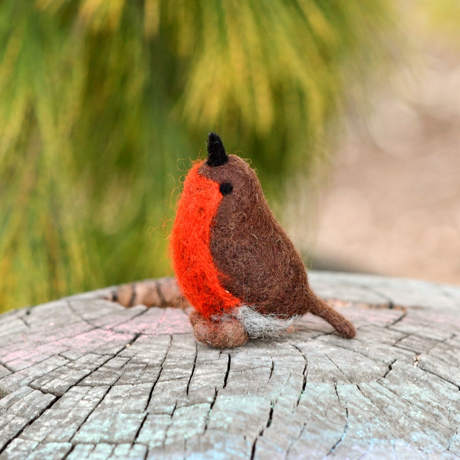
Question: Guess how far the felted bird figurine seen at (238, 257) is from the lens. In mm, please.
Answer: 238 millimeters.

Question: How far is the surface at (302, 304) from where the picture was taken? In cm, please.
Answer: 25.0 centimeters.

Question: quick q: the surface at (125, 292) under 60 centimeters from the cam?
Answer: Yes.

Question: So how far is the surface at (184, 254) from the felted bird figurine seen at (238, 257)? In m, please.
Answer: 0.020 meters.

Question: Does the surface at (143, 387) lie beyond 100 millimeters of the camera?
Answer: Yes.

